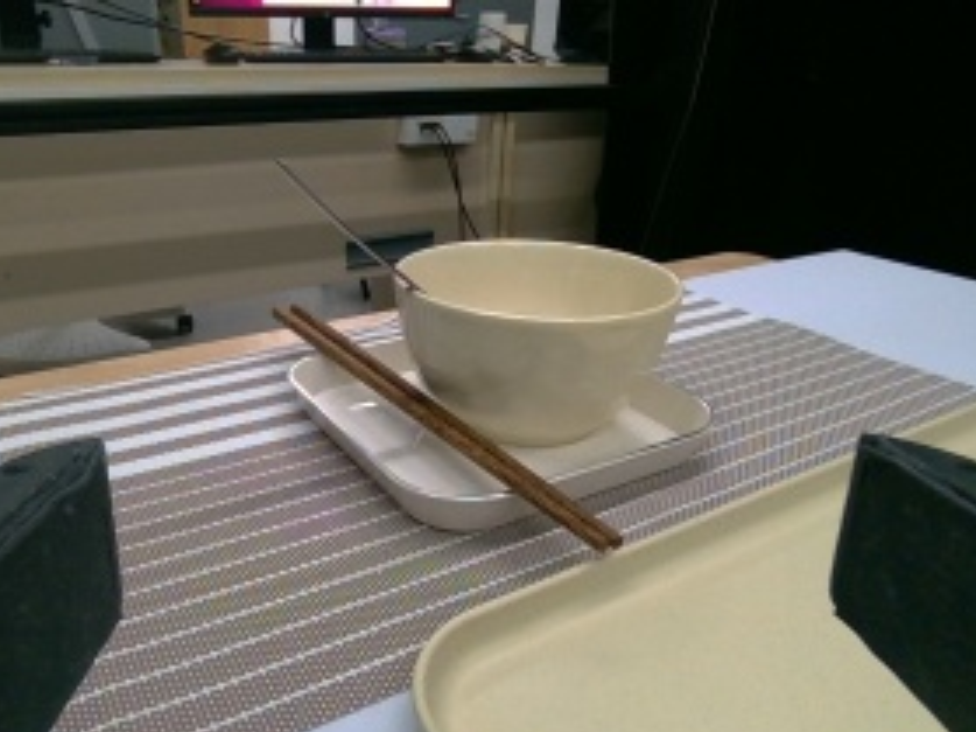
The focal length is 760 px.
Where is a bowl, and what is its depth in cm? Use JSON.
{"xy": [547, 362], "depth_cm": 27.9}
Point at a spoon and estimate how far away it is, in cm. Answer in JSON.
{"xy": [292, 176], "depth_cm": 141.5}
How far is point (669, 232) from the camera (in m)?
1.51
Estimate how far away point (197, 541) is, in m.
0.26
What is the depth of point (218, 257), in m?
1.44
